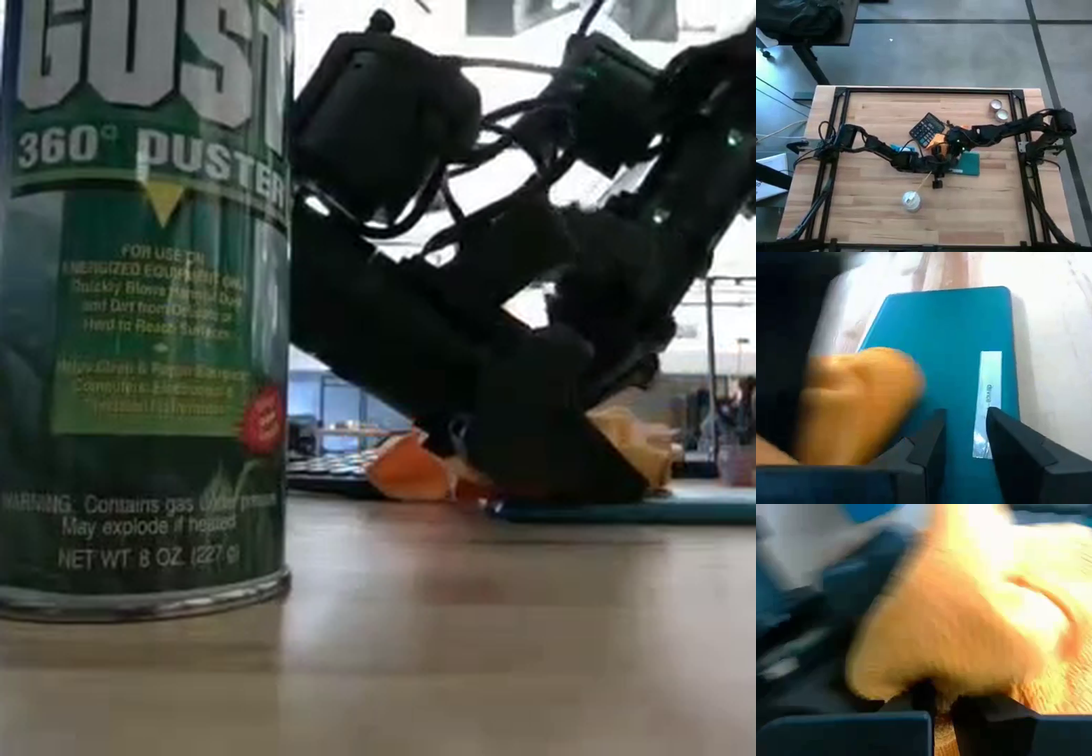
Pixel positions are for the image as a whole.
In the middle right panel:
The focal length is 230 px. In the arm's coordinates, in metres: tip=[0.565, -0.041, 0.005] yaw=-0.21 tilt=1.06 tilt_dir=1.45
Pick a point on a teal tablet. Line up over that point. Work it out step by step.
Teal tablet: pixel (951, 343)
Going straight down, the gripper lands at: (967, 425)
Error right in the image ≈ -0.007 m
Error up in the image ≈ 0.058 m
Image right, in the arm's axes = (cos(yaw), sin(yaw)) = (cos(-0.21), sin(-0.21)) = (0.978, -0.208)
Image up, in the arm's axes = (-sin(yaw), cos(yaw)) = (0.208, 0.978)
Move = error right × image right + error up × image up = -0.007 × (0.978, -0.208) + 0.058 × (0.208, 0.978) = (0.005, 0.058) m
Goal = tip + move = (0.565, -0.041) + (0.005, 0.058) = (0.570, 0.017) m
Length of the move = √(0.005² + 0.058²) = 0.058 m
Already lined up (within 0.02 m)? 0.058 ≥ 0.02, so no
